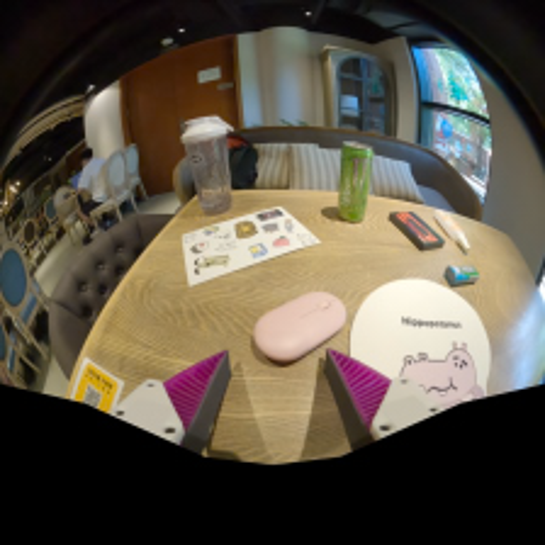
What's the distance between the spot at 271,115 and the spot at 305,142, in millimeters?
1529 millimeters.

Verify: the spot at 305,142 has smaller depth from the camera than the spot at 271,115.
Yes.

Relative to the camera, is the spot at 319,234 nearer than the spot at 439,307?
No.

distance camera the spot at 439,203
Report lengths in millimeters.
914 millimeters.

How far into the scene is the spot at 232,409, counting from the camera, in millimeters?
163 millimeters.

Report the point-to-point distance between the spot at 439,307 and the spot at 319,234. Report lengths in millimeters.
230 millimeters.

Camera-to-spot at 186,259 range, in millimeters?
335 millimeters.

